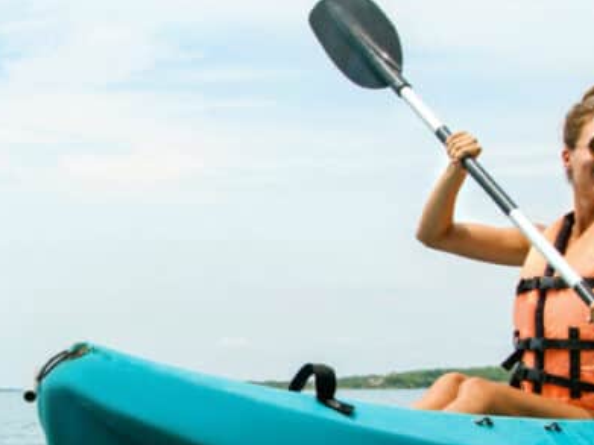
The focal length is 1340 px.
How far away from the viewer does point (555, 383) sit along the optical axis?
5.22 meters

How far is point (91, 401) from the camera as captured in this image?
401 centimetres

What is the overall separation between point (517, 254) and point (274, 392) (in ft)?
5.75

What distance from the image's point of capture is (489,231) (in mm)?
5637

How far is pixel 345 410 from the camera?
4.31m

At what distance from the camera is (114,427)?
13.3 feet

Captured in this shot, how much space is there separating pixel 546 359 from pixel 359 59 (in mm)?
1935

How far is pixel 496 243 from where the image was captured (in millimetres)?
5640

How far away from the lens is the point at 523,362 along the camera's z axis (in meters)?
5.35

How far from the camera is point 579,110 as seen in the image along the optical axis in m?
5.28

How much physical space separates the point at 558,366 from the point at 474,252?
0.68 metres

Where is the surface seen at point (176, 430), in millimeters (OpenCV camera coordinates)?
(-363, 630, 4020)

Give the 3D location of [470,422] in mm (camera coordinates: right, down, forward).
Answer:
(587, 681, 4556)

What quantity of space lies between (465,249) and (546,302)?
0.60 metres

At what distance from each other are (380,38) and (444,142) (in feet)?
3.22

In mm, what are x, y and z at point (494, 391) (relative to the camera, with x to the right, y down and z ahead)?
(708, 607, 4833)

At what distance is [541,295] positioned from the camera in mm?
5164

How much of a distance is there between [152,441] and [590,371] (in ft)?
6.32
